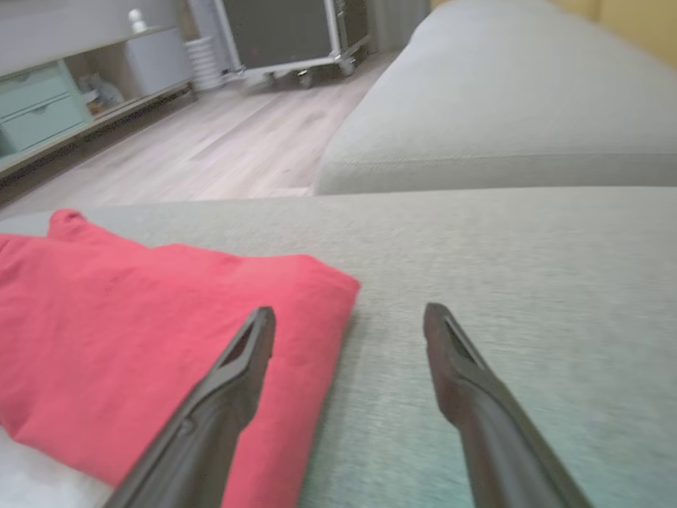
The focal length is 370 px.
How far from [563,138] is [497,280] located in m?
0.327

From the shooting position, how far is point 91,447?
0.124m

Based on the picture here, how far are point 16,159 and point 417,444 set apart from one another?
2.224 metres

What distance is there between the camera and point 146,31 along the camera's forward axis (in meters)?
2.387

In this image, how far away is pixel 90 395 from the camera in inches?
5.34

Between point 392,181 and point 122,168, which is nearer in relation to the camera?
point 392,181

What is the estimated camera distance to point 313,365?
143 millimetres

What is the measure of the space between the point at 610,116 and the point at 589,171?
0.082 metres

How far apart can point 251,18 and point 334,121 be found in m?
1.068

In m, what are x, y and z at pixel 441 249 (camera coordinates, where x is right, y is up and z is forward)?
(0.064, 0.003, 0.229)

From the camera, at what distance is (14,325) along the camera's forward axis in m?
0.165

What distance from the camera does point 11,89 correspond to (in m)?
1.672

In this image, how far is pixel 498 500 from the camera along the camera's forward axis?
5.7 centimetres

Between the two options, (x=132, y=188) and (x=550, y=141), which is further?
(x=132, y=188)

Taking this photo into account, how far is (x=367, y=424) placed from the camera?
138 mm

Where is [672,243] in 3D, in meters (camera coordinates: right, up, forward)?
(0.191, 0.006, 0.203)

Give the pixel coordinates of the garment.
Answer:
(113, 347)

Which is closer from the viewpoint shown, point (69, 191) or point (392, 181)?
point (392, 181)
